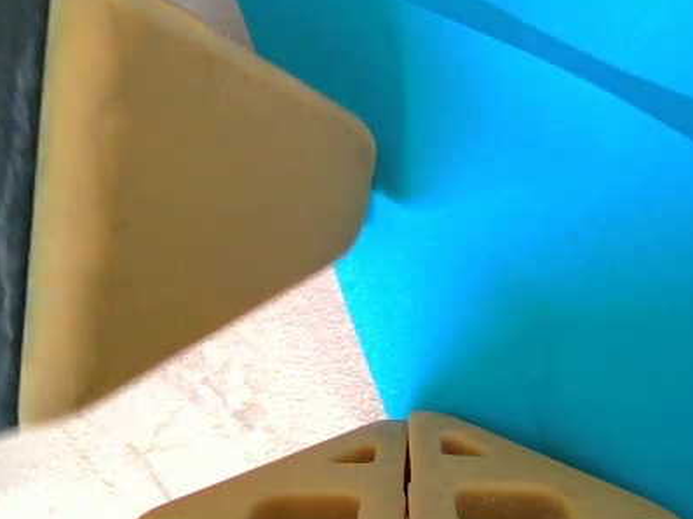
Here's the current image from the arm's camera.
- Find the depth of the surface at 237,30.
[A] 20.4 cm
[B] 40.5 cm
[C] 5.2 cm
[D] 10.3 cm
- D
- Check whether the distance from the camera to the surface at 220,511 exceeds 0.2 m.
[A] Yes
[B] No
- B
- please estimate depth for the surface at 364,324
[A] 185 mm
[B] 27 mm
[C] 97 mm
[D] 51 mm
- C
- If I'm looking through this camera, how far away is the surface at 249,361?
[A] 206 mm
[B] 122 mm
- B
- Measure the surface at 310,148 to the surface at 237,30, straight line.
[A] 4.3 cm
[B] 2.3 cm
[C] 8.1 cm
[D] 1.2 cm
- A
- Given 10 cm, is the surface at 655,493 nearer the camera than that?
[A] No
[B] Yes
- B
